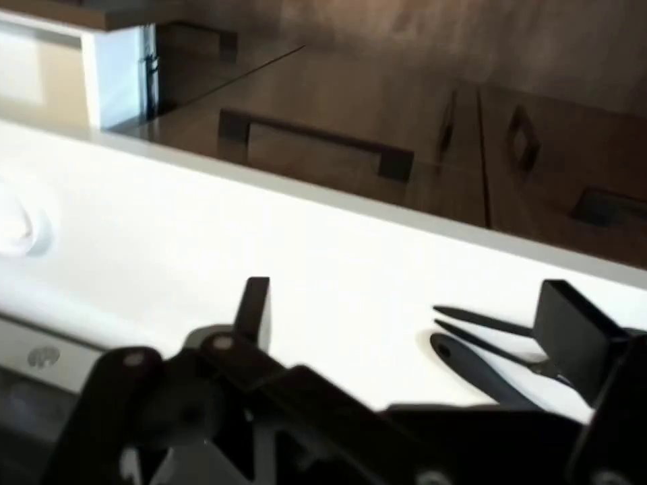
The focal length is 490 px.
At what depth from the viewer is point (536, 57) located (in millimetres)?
1087

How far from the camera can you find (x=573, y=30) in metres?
1.046

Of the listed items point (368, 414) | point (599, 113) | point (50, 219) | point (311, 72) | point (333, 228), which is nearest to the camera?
point (368, 414)

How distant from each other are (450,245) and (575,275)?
102 mm

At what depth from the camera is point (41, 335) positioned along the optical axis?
0.589 metres

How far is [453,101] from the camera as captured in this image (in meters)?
0.928

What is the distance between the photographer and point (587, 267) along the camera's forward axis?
41.4cm

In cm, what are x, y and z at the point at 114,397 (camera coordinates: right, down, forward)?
(-4.0, 3.0, 9.4)

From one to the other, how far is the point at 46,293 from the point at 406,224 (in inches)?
17.21

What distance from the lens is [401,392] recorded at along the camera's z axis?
0.512m

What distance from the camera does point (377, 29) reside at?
1144mm

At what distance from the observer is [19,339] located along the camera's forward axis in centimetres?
57.8

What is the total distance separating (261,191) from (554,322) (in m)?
0.326

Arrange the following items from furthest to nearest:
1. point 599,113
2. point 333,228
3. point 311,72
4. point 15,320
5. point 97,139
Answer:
point 599,113 > point 311,72 > point 15,320 > point 97,139 > point 333,228

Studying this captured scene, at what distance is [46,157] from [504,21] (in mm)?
963

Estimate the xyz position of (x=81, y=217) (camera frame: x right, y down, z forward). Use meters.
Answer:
(-0.254, -0.026, 0.511)

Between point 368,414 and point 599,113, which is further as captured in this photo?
point 599,113

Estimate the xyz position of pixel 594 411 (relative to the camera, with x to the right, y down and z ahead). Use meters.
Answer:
(0.048, 0.030, 0.088)

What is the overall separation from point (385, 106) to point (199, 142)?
14.87 inches

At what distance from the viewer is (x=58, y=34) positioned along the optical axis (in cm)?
57.9

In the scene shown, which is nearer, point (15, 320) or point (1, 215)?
point (1, 215)

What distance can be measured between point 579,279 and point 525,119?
521 mm

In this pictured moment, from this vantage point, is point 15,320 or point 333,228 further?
point 15,320
